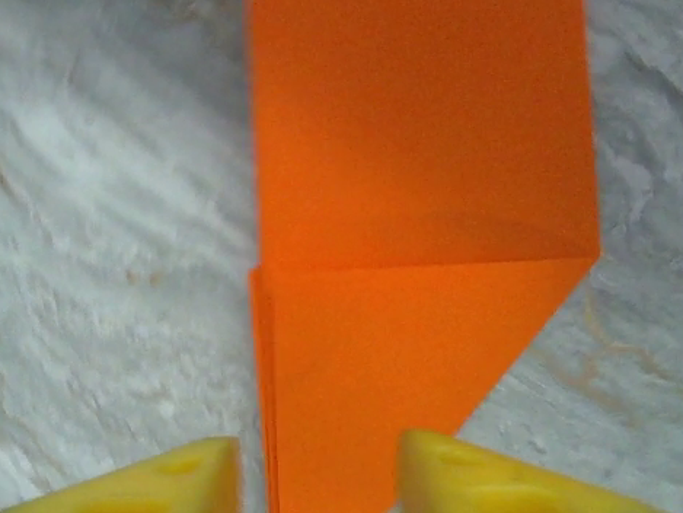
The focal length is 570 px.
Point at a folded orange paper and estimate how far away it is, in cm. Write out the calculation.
Position in the image: (421, 187)
Edge pixels: (257, 247), (599, 241)
Apparent size = √((599 − 257)² + (247 − 241)²) = 342 px
Actual size ≈ 9.8 cm
Depth = focal length × actual size ÷ apparent size = 570 × 9.8 ÷ 342 = 16.3 cm
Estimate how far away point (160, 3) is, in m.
0.19
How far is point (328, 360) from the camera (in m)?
0.15
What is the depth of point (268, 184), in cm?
15.2
